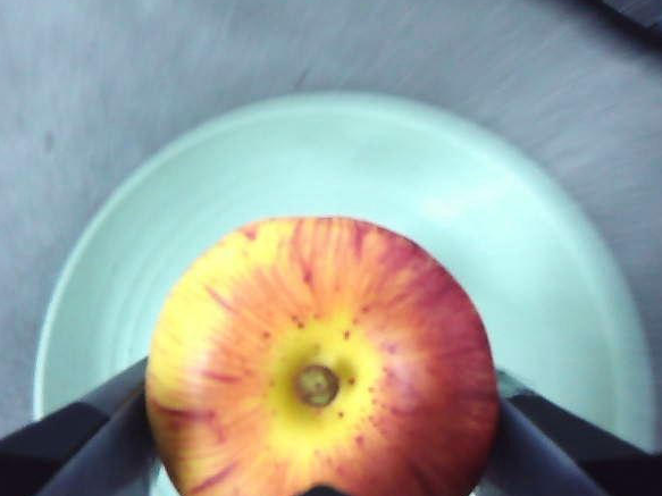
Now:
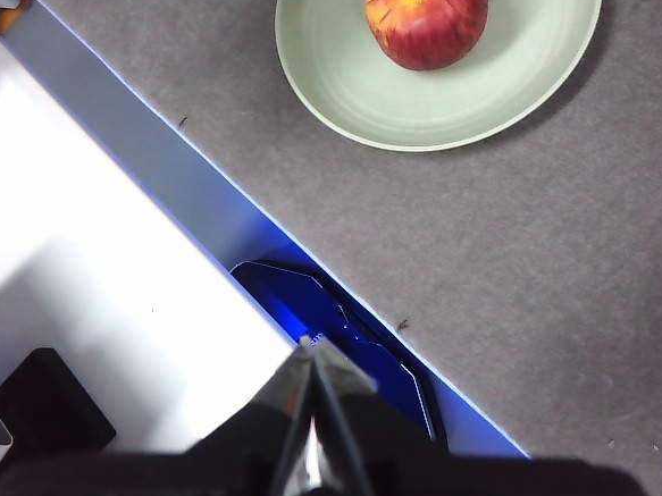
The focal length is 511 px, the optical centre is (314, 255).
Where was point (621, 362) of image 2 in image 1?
out of view
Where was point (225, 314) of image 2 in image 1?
out of view
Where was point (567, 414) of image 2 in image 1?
out of view
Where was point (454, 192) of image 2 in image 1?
out of view
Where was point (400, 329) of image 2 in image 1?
out of view
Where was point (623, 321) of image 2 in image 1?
out of view
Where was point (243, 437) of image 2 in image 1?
on the gripper
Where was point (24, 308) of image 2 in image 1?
out of view
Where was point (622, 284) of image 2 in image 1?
out of view
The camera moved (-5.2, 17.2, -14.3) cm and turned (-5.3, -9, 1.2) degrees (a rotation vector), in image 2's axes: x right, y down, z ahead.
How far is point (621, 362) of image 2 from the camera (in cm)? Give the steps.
Match in image 1: out of view, so can't triangulate
Estimated depth: about 28.8 cm
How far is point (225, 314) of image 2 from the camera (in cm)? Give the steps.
Match in image 1: out of view, so can't triangulate
Estimated depth: about 35.5 cm
